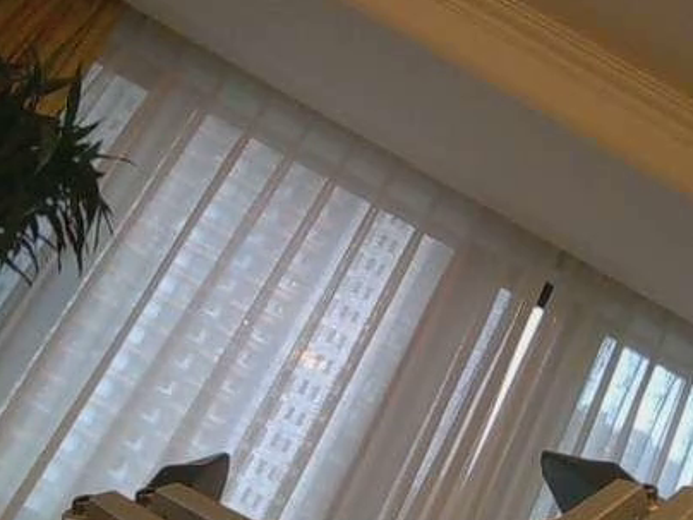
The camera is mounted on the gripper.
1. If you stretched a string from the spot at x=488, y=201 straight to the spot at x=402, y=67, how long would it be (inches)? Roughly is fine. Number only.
25
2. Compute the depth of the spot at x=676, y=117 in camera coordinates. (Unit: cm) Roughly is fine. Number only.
180
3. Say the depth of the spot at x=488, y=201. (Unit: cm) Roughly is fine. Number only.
235
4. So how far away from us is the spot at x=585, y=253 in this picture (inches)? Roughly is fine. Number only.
91
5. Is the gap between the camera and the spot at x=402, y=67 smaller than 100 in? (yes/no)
Yes
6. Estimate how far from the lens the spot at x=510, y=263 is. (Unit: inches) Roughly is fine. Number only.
103
